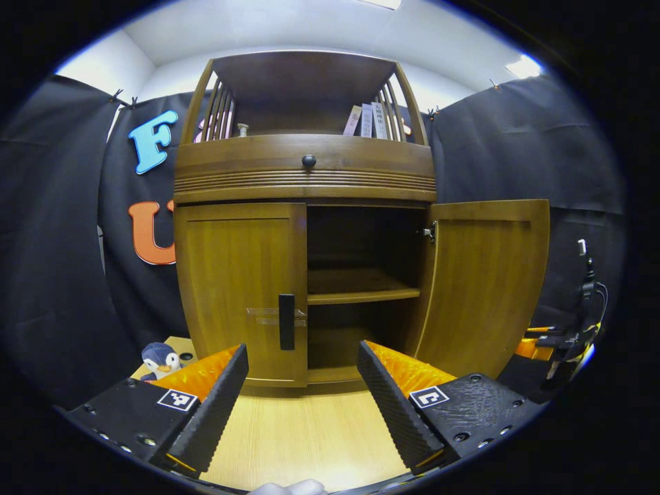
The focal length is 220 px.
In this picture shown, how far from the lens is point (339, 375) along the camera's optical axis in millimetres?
494

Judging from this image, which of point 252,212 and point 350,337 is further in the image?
point 350,337

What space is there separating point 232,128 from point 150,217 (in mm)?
528

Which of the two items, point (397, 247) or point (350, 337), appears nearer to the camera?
point (397, 247)

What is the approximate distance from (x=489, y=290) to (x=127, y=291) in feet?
3.99

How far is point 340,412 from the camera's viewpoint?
418 millimetres

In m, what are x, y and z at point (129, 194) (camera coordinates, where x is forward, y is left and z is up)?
(0.614, 0.836, 0.263)

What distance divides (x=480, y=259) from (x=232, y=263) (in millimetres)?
450

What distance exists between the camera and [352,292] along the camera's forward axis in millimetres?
461

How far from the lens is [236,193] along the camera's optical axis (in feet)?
1.22

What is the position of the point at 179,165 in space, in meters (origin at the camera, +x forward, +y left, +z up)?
(0.344, 0.303, 0.196)

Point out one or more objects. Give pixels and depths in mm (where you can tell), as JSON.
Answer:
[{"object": "inner shelf", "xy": [360, 295], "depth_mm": 445}, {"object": "toy penguin", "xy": [159, 358], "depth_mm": 335}, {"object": "wooden shoe cabinet", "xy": [304, 172], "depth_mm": 394}, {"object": "light wooden table", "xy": [309, 440]}, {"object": "dark vertical handle", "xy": [286, 320], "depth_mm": 403}]

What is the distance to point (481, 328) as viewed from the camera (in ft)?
0.94

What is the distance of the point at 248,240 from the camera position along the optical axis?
1.294 feet

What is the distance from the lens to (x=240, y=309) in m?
0.41

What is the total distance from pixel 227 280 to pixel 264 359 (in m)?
0.23

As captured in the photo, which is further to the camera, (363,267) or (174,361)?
(363,267)

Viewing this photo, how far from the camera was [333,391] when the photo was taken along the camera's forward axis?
506 millimetres
